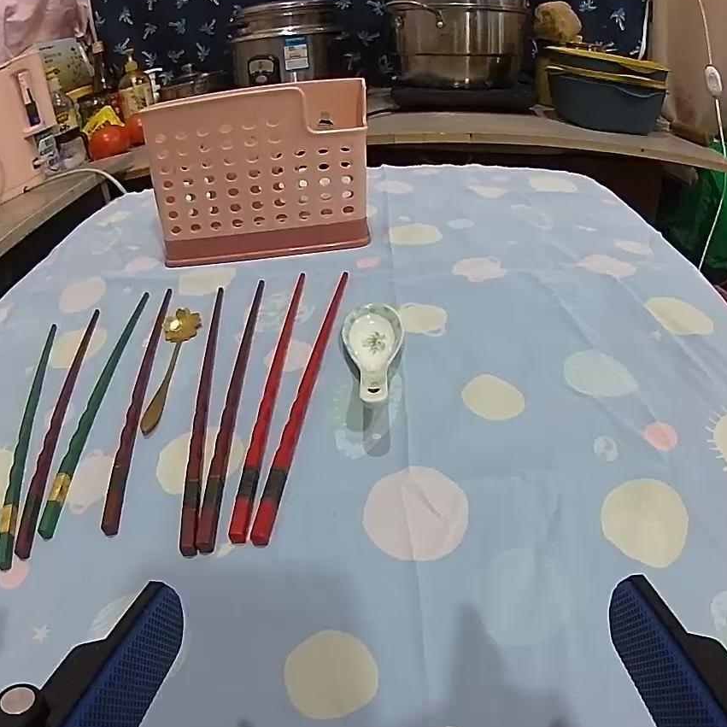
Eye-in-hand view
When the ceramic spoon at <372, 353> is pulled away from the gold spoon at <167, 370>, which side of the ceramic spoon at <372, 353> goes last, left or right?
Left
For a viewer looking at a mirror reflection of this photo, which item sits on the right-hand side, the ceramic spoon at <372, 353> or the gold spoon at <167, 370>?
The gold spoon
